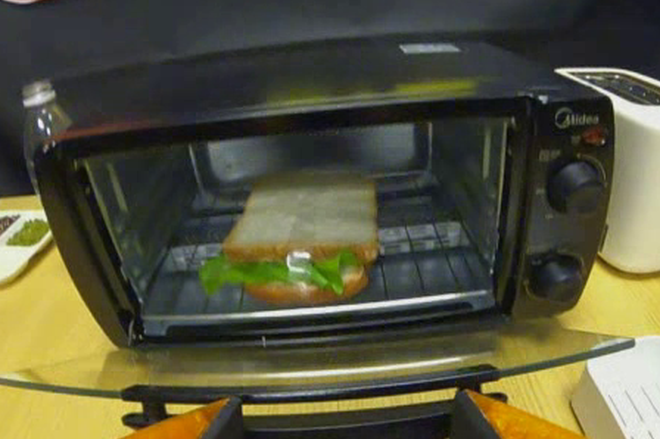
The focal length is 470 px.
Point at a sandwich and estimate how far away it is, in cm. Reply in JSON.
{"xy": [298, 255], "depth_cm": 29.5}
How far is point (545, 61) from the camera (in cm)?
62.2
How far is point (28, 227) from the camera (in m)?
0.465
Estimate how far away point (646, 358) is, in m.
0.233
